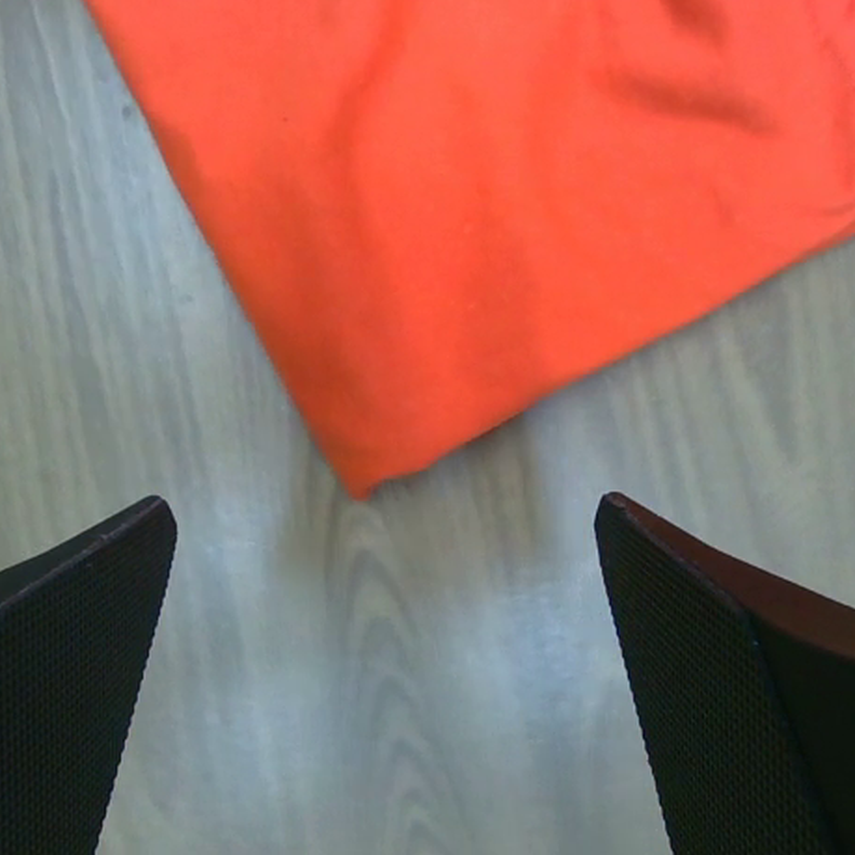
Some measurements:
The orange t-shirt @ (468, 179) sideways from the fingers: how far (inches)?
0.9 in to the right.
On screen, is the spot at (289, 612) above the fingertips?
No.
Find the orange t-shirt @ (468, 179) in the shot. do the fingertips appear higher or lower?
Lower.
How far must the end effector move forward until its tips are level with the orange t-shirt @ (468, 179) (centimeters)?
10.6 cm.
